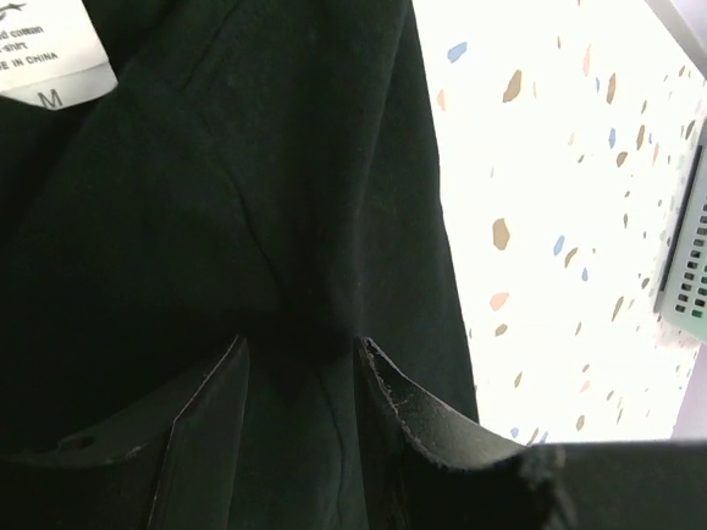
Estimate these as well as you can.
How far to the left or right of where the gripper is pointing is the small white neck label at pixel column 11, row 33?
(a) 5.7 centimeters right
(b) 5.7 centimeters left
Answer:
(b) 5.7 centimeters left
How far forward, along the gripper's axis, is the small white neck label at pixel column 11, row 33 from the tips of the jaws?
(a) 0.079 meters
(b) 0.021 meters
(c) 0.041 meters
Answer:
(b) 0.021 meters
